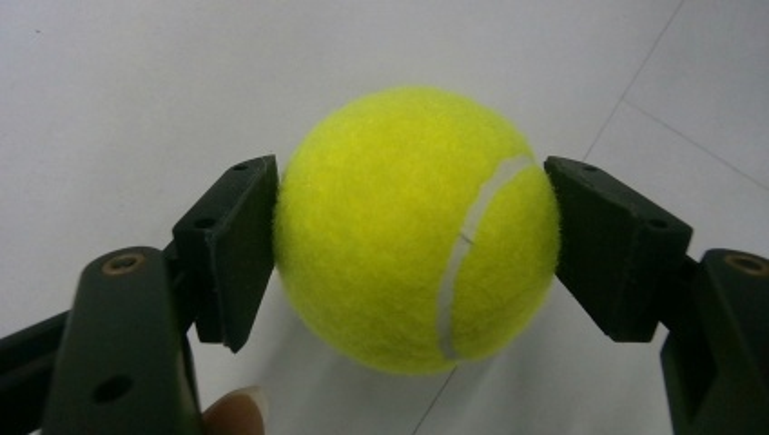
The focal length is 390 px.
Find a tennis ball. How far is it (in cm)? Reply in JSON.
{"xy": [418, 240], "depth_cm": 7.5}
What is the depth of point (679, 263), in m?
0.07
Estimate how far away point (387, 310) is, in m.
0.08
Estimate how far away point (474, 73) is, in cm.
14.6
